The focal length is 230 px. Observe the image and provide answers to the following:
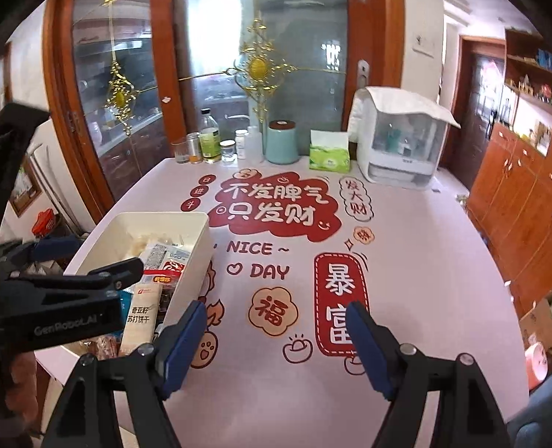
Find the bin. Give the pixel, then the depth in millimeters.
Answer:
(198, 240), 347 millimeters

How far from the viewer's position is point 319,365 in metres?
0.271

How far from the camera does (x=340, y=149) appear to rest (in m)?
0.676

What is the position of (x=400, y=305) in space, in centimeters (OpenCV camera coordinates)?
(22.2, 14.1, 33.5)

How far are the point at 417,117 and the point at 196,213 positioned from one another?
62.1 cm

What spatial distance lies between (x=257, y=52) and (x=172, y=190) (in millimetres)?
539

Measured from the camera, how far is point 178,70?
2.092 feet

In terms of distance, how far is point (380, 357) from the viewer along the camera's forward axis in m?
0.070

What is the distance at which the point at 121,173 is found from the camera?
0.992 m

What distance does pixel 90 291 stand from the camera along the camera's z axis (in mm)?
81

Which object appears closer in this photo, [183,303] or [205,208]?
[183,303]

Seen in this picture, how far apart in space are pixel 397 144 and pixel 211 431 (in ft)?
2.502

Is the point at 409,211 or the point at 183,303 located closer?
the point at 183,303

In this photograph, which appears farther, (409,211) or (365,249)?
(409,211)

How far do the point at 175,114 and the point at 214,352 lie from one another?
0.819m

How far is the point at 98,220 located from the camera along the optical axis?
3.746 ft

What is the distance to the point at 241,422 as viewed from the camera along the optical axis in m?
0.205

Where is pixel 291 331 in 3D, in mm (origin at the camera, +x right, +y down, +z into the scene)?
(23, 163, 315)
